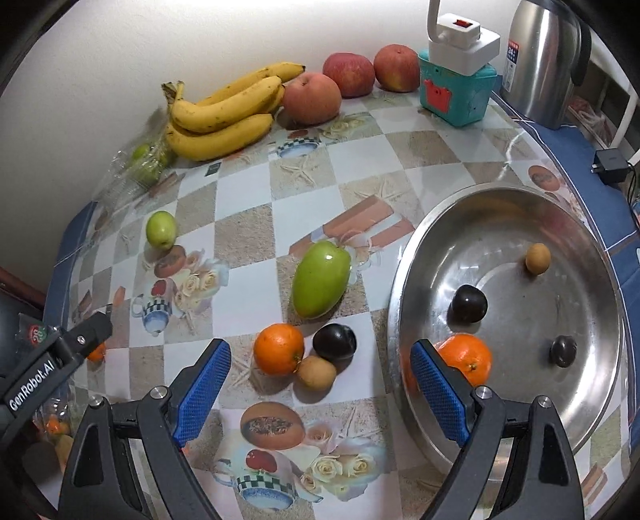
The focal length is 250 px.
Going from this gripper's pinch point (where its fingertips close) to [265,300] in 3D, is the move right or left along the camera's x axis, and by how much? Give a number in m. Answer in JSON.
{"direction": "left", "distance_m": 0.045}

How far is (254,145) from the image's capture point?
28.2 cm

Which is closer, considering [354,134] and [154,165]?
[354,134]

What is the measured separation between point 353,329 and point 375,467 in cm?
10.7

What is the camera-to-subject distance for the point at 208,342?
19.6 cm

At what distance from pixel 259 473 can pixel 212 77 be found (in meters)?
0.520

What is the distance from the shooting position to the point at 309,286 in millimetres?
160

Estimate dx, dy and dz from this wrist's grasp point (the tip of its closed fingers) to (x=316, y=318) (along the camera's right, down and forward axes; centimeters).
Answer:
(-0.3, -0.4, 5.5)

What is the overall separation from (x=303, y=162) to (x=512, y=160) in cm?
24.6

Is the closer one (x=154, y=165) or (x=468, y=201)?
(x=468, y=201)

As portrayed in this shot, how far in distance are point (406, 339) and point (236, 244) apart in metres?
0.173

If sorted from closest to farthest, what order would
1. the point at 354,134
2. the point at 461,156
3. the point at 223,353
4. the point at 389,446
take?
the point at 223,353 < the point at 389,446 < the point at 461,156 < the point at 354,134

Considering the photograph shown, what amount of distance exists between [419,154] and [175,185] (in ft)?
1.044

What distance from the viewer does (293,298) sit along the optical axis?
0.549 ft

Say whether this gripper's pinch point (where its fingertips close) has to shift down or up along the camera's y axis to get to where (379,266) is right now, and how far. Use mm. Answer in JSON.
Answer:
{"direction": "up", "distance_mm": 44}

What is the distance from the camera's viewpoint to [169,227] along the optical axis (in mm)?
229

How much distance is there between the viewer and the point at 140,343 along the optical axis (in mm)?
213

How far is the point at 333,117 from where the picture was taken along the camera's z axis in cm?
26.4

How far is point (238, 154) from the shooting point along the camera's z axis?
281mm

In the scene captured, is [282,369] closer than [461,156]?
Yes

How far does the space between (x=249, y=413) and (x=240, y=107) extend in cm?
32.7

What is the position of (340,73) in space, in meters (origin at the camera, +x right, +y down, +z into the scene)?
(0.029, -0.270, 0.246)

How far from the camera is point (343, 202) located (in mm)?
215

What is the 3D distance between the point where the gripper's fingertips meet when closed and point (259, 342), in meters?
0.047

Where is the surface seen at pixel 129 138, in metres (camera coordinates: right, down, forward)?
(-0.384, -0.278, 0.328)

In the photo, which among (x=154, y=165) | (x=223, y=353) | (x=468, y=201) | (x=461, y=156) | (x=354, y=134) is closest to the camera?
(x=223, y=353)

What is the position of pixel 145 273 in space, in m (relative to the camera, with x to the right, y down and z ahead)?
(-0.213, -0.002, 0.247)
